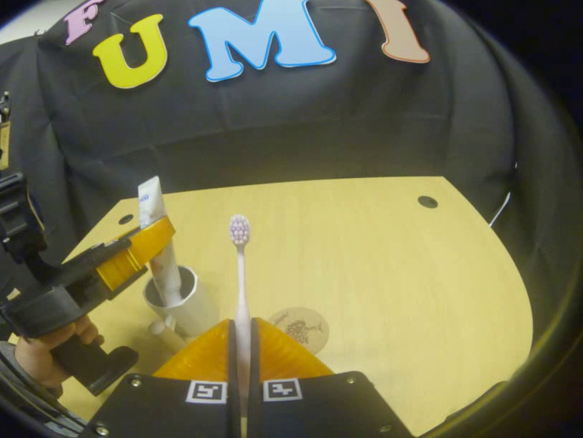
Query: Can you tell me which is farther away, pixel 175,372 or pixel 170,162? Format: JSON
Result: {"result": "pixel 170,162"}
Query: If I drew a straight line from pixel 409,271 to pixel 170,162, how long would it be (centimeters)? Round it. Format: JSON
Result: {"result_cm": 72}
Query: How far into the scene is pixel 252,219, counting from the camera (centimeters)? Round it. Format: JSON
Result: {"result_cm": 53}
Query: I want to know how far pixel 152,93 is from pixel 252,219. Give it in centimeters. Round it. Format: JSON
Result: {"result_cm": 52}
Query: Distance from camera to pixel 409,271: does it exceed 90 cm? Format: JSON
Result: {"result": false}
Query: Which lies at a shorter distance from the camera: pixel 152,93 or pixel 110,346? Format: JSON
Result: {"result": "pixel 110,346"}
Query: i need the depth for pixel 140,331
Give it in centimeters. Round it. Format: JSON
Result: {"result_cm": 26}
